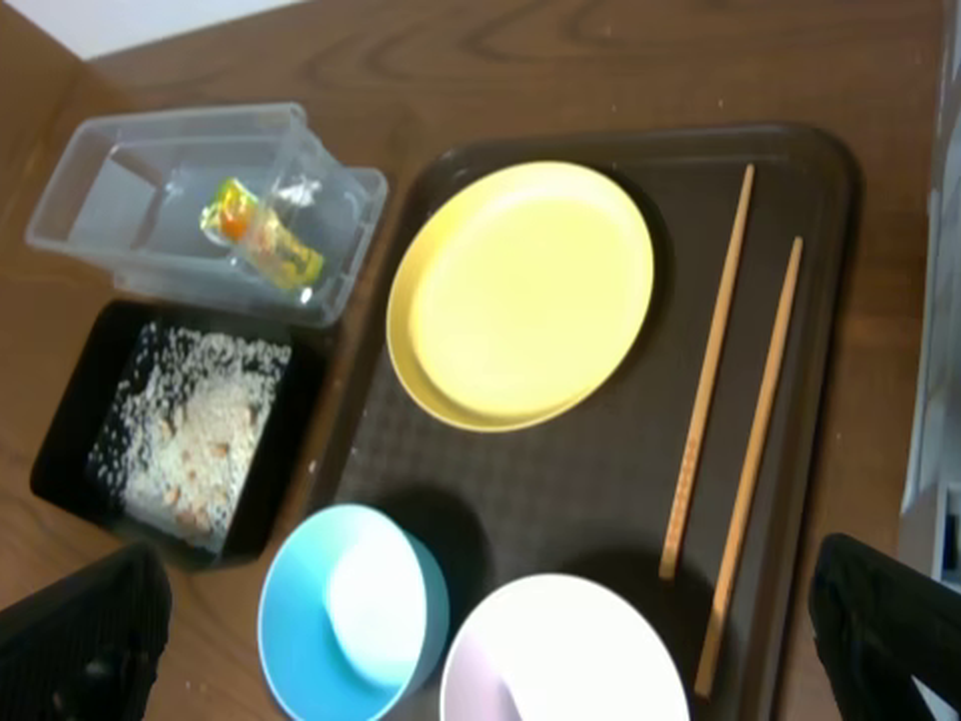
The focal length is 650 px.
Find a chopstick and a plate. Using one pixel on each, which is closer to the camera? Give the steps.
Chopstick: pixel (715, 627), depth: about 30.8 cm
Plate: pixel (519, 297), depth: about 42.6 cm
Depths: 30.8 < 42.6
Answer: chopstick
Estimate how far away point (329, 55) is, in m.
0.639
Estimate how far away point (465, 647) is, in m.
0.324
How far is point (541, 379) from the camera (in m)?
0.397
